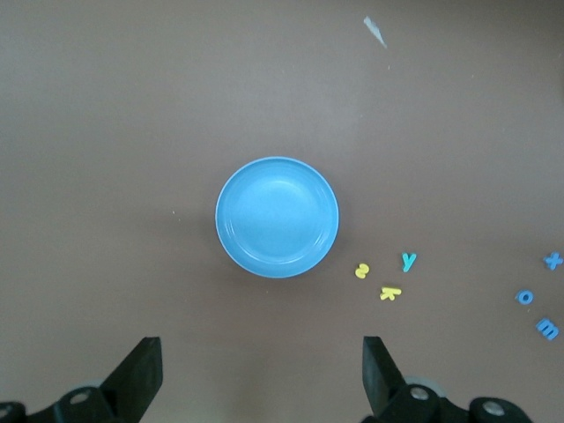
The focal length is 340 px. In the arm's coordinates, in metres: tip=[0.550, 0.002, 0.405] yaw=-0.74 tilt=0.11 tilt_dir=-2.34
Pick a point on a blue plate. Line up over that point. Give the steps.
Blue plate: at (277, 211)
Going straight down, the gripper lands at: (279, 204)
Offset right in the picture ≈ -0.003 m
Offset up in the picture ≈ -0.011 m
Picture right, in the arm's axes = (cos(yaw), sin(yaw)) = (cos(-0.74), sin(-0.74)) = (0.738, -0.674)
Picture up, in the arm's axes = (-sin(yaw), cos(yaw)) = (0.674, 0.738)
Move = offset right · picture right + offset up · picture up = -0.003 · (0.738, -0.674) + (-0.011) · (0.674, 0.738) = (-0.010, -0.006) m
Goal = tip + move = (0.550, 0.002) + (-0.010, -0.006) = (0.540, -0.004) m
Distance to move = √((-0.010)² + (-0.006)²) = 0.012 m
Lined up to begin with (within 0.02 m)? 0.012 < 0.02, so yes
